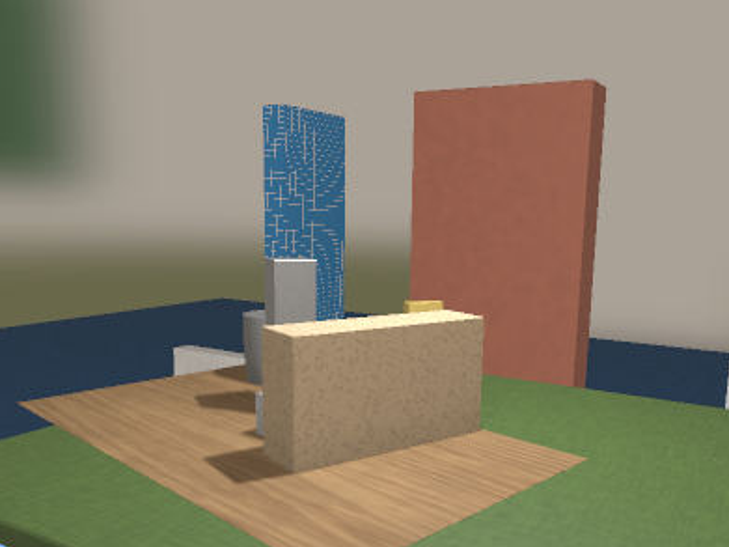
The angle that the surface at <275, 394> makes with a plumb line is 0 degrees.
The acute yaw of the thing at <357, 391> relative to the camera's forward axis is 56 degrees.
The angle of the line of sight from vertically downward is 85 degrees.
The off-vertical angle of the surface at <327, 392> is 0 degrees.
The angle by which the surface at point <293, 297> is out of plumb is 0 degrees.
